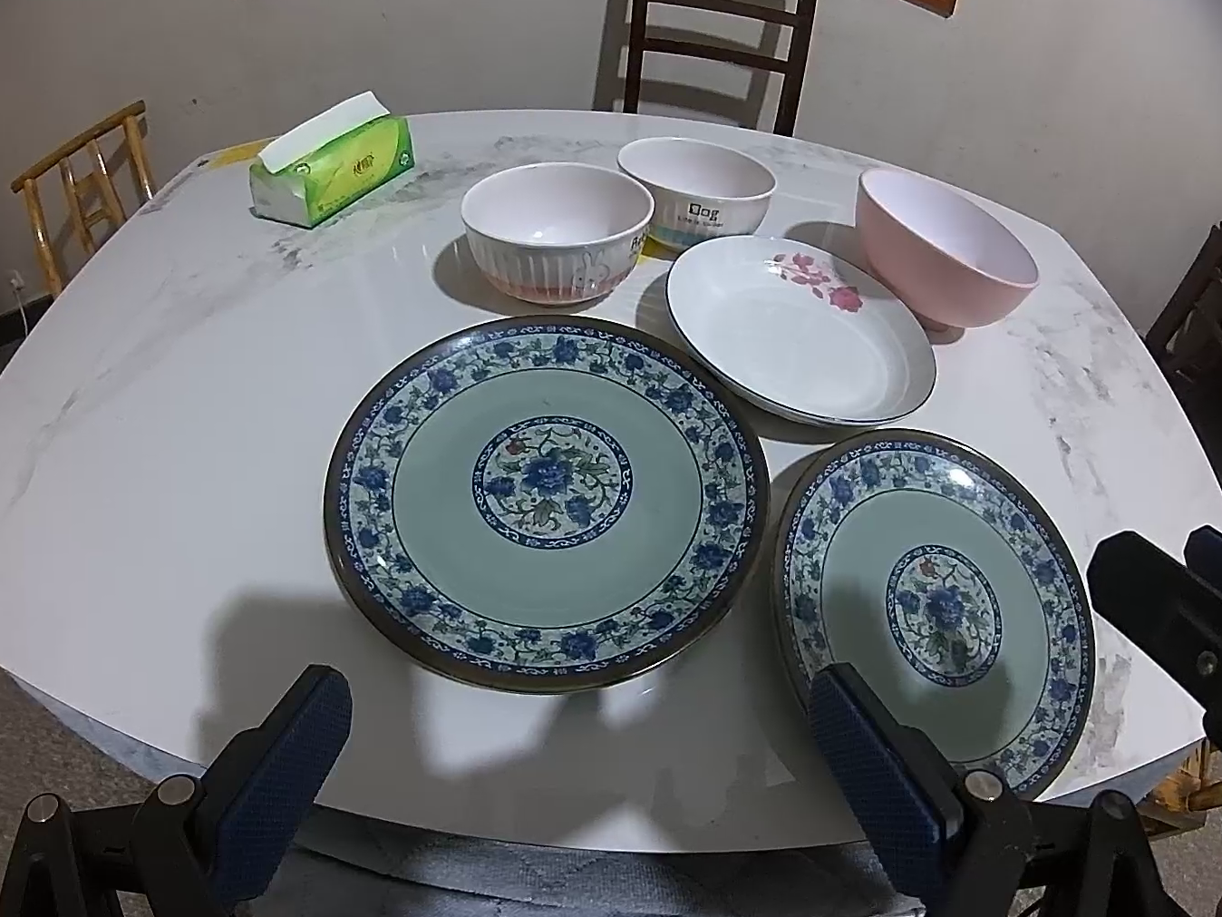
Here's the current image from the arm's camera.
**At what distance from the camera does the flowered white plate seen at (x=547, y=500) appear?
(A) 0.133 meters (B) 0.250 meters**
B

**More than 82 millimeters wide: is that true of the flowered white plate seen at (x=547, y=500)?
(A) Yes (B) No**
A

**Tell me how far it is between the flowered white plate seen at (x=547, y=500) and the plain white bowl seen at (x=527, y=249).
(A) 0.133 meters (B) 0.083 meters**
A

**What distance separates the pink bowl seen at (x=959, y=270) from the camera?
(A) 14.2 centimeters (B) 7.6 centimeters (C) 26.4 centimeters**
C

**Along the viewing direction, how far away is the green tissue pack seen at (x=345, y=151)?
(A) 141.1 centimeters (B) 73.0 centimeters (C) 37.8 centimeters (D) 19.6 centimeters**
C

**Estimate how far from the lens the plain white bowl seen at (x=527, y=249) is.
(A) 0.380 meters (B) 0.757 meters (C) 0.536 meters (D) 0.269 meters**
D

